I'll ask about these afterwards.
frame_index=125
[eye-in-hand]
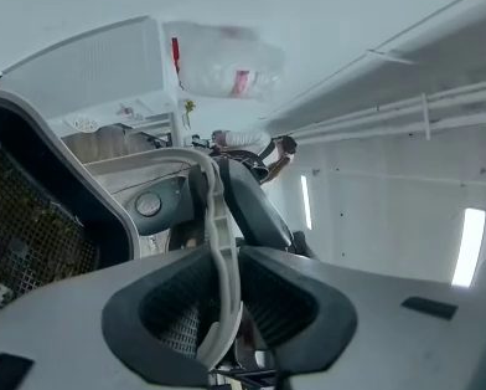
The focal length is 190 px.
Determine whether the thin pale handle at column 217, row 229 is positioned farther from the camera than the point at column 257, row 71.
no
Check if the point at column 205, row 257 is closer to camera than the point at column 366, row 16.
yes
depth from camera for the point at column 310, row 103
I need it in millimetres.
~2368 millimeters
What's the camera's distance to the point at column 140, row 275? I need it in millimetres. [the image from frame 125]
~76 millimeters
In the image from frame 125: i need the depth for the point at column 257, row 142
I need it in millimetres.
~1128 millimeters
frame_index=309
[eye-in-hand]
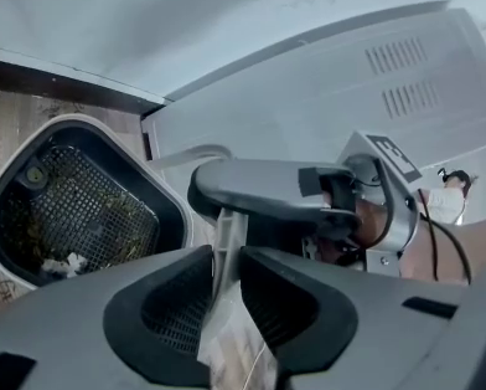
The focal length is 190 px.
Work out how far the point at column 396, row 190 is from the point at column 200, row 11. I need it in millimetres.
~276 millimeters
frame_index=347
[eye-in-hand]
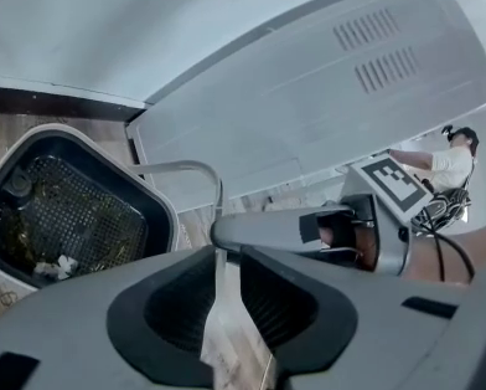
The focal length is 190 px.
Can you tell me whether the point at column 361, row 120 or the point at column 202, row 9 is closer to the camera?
the point at column 202, row 9
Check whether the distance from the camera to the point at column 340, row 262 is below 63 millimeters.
no
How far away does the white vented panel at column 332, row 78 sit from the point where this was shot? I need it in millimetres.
~247 millimeters
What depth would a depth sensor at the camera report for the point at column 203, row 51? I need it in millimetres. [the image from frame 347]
~272 millimeters
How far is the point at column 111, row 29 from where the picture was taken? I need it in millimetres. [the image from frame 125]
~366 millimeters
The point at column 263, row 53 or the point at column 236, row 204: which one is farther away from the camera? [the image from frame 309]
the point at column 263, row 53
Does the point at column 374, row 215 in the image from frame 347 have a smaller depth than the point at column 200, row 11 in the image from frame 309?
yes
